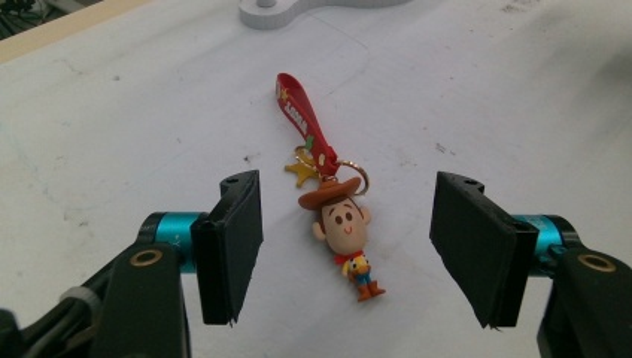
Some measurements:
What's the distance from my viewpoint to pixel 564,270 (cm)? Use a full sentence.
=> The z-distance from the camera to pixel 564,270 is 6.4 centimetres.
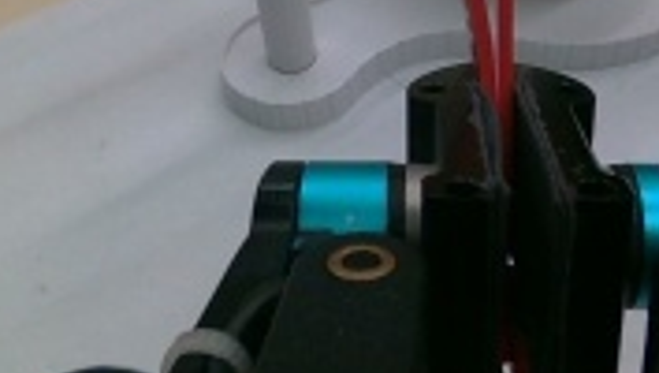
What's the distance from my viewpoint to pixel 217,102 (cm)? Use a full sentence.
=> The z-distance from the camera to pixel 217,102 is 33.2 centimetres.
